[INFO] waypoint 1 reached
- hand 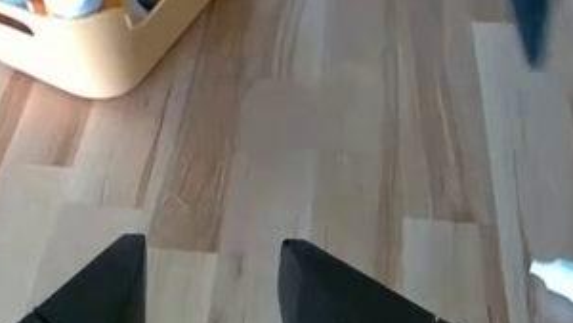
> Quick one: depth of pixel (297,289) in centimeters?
9.6
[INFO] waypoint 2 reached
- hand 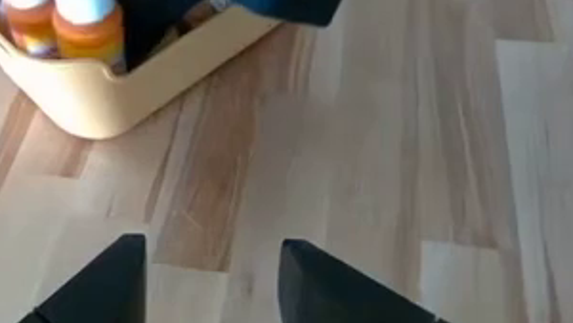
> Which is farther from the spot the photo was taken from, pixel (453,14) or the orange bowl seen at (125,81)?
pixel (453,14)
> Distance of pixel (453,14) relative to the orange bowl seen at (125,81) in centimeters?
21.8
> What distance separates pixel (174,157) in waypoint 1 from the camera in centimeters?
34.4
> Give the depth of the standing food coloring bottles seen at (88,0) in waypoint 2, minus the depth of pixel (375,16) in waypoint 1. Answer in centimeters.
-13.2
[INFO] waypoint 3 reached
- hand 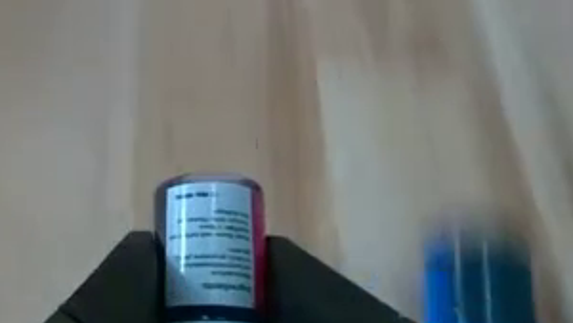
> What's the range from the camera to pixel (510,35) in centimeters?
16.8
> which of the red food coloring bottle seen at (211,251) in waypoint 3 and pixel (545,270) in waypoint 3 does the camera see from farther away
pixel (545,270) in waypoint 3
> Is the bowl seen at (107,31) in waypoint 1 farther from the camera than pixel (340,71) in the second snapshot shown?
no
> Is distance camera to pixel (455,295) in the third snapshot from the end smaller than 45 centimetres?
yes
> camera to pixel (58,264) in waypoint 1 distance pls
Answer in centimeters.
30.2
